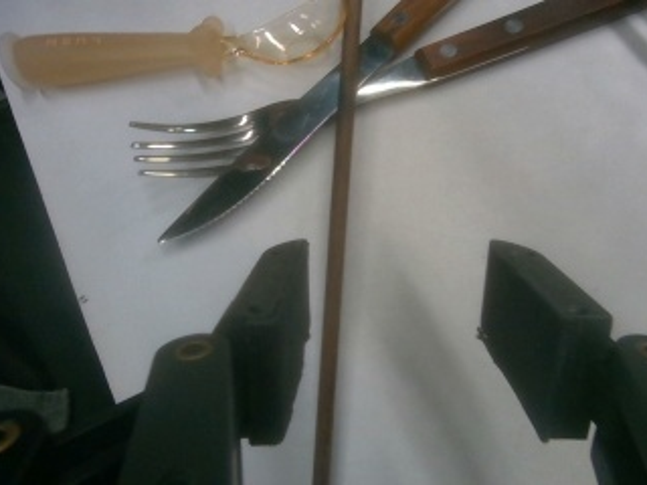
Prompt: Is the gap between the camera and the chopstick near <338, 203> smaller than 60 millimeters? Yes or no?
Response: No.

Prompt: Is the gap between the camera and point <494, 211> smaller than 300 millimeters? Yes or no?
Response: Yes.

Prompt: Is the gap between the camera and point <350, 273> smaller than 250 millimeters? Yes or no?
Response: Yes.

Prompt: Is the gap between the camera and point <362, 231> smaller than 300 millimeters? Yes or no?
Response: Yes.

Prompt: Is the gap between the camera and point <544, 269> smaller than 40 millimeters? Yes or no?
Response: No.

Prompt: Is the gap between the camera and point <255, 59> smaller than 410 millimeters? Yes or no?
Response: Yes.

